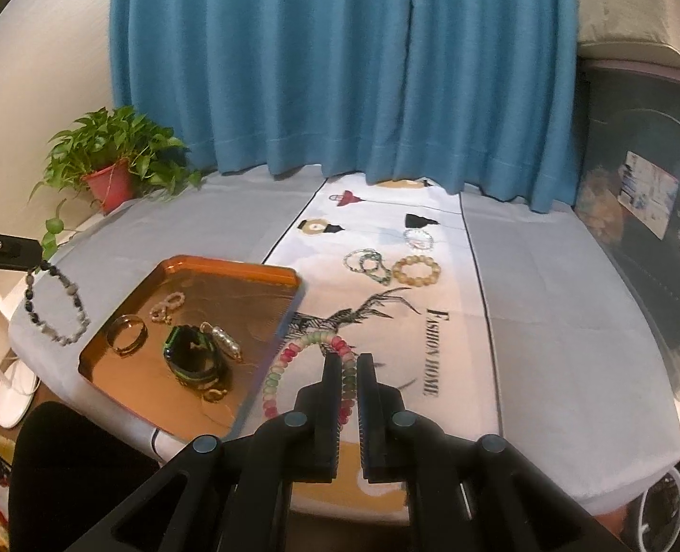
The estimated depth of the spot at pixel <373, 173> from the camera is 63.3 cm.
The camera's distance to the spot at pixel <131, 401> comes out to 24.1 cm.
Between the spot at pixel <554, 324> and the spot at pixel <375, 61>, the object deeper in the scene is the spot at pixel <375, 61>.
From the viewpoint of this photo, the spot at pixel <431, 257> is 44.3 cm away.
